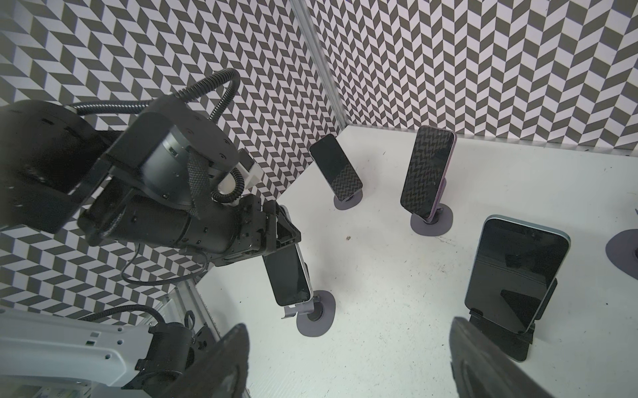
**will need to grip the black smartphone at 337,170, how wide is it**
roughly 7.1 centimeters

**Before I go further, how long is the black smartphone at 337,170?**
14.7 centimeters or so.

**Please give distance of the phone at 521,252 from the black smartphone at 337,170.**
Looks like 38.5 centimeters.

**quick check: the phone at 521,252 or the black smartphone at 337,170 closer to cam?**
The phone is closest.

